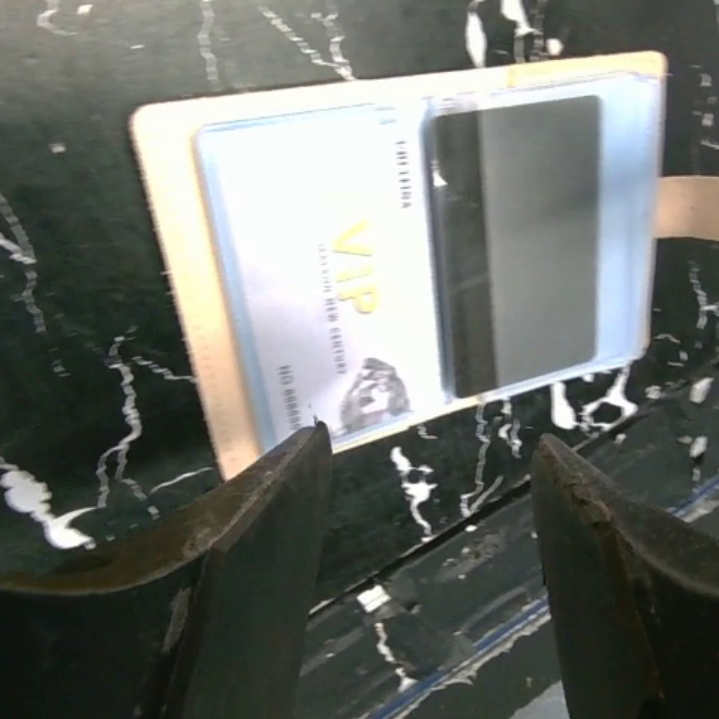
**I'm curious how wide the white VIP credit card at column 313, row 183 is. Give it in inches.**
2.3

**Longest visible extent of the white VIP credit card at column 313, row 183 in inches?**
3.7

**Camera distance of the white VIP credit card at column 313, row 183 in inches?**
6.5

